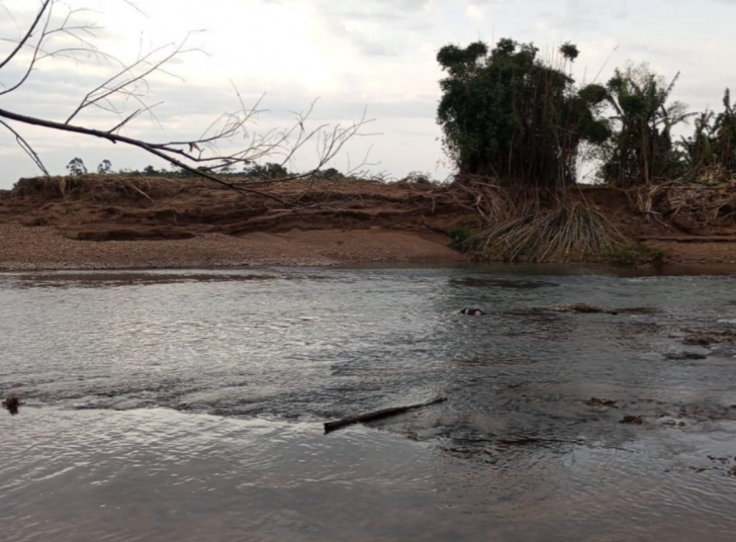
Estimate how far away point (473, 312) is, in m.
10.344
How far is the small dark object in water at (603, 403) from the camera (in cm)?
558.6
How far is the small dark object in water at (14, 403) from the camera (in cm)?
554.3
